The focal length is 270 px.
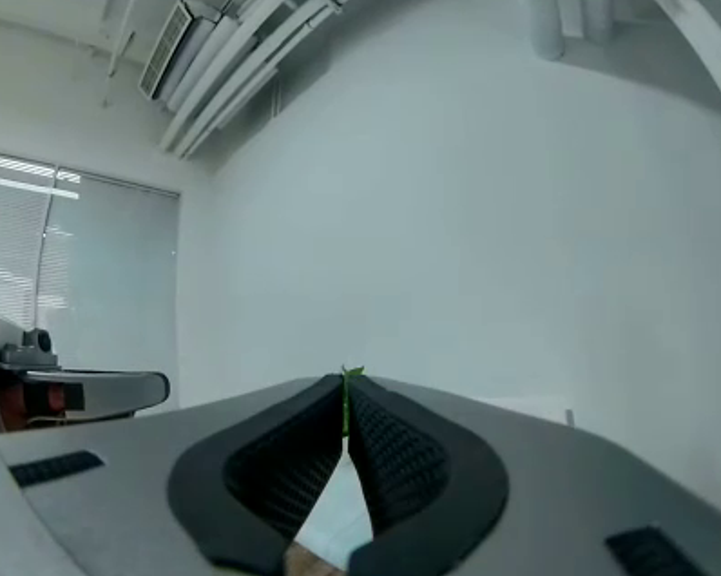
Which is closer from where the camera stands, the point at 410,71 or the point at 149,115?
the point at 410,71

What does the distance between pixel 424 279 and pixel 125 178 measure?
2.507 m

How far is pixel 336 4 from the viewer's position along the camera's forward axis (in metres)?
0.940

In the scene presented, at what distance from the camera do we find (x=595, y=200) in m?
0.656

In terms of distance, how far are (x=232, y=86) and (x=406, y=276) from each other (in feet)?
5.682

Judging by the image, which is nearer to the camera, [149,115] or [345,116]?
[345,116]

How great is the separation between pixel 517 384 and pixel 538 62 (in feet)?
3.696

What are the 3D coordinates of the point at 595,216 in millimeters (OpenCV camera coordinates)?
(703, -183, 661)

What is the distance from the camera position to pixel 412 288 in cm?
104.5

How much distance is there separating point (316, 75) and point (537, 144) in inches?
57.29

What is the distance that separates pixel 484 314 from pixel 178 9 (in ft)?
7.403

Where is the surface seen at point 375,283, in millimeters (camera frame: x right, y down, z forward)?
(64, -18, 1146)

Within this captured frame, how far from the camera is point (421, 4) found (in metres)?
0.954

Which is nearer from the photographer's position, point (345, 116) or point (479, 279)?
point (479, 279)

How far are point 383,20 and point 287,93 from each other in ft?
2.863

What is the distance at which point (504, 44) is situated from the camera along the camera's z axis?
29.69 inches

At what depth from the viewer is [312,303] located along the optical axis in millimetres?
1381

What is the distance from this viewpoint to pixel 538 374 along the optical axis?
77.3 cm

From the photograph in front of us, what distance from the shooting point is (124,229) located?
177.0 centimetres

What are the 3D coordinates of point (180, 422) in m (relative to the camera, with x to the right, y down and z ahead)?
(-0.051, 0.041, 0.069)

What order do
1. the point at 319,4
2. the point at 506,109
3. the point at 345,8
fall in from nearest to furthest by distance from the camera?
the point at 506,109 → the point at 319,4 → the point at 345,8

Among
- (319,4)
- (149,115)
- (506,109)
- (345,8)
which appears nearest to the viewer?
(506,109)

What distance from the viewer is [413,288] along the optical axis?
1.039 m
